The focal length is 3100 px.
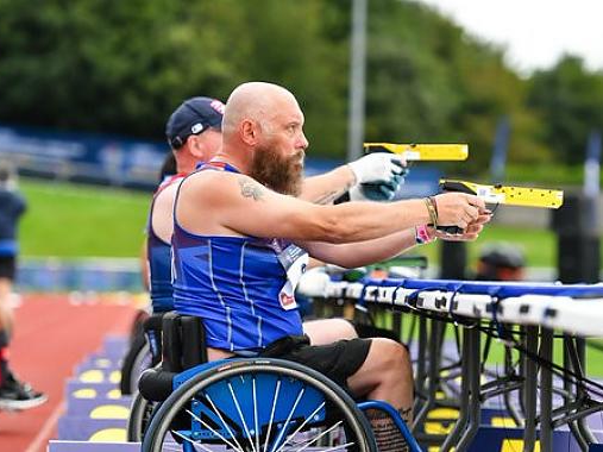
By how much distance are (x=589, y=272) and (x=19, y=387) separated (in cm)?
2742

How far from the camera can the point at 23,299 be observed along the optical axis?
59.0 metres

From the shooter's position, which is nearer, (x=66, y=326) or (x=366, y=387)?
(x=366, y=387)

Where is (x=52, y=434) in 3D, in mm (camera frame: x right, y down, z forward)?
(-1500, 1259, 18751)

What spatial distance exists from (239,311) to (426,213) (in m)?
0.73

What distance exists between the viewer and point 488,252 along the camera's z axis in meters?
27.9

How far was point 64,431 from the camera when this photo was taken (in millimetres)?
14284

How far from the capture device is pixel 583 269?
45.4 meters

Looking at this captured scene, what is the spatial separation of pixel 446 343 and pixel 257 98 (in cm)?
1358

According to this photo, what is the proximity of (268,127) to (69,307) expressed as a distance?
1748 inches

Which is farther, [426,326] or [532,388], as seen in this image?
[426,326]

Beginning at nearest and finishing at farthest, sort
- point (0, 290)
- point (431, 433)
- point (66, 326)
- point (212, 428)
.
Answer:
point (212, 428) < point (431, 433) < point (0, 290) < point (66, 326)

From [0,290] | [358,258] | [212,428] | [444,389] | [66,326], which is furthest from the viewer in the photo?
[66,326]

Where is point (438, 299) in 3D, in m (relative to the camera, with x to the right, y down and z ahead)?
(0.45, 0.24, 10.26)

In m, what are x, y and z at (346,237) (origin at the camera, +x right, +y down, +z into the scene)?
(0.15, 0.04, 10.06)

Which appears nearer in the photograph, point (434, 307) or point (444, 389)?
point (434, 307)

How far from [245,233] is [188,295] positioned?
1.06 feet

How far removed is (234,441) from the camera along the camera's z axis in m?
9.82

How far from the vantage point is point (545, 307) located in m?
8.29

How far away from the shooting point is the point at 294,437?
32.7 feet

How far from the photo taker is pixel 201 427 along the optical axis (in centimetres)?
965

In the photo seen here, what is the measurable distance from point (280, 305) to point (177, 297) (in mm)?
347

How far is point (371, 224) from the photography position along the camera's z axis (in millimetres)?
10024
